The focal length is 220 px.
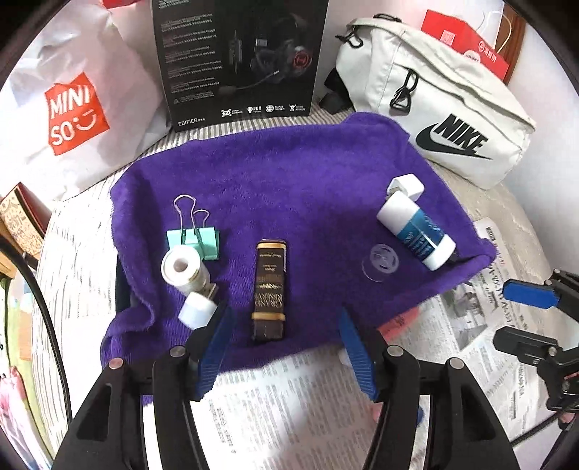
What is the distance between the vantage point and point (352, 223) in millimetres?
200

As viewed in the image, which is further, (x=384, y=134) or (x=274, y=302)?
(x=384, y=134)

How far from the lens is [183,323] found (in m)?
0.135

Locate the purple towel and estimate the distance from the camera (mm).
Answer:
(290,170), 228 mm

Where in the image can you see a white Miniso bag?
[69, 109]

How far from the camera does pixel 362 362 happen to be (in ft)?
0.255

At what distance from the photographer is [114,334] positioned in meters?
0.106

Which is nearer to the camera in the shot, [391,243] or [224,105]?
[391,243]

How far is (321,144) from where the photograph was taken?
23.5 centimetres

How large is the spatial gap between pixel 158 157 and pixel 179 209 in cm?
6.5

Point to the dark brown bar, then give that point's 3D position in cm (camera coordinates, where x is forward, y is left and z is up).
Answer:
[270,291], at (15.4, 1.1, -2.8)

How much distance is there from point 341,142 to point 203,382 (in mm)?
266

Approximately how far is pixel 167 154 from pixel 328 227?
180mm

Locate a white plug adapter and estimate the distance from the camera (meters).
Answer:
[407,186], 0.197 meters

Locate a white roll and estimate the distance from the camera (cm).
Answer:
[183,273], 13.6 cm

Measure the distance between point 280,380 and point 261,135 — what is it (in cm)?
22.8

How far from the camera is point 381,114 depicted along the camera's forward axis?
0.799ft

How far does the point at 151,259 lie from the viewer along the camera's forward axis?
160mm

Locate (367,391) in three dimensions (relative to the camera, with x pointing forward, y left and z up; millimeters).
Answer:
(67, -30, -52)

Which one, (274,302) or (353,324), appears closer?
(353,324)

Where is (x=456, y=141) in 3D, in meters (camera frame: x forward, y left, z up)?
(0.222, -0.248, 0.159)

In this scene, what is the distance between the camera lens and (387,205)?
0.178 m

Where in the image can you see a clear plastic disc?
(380, 262)
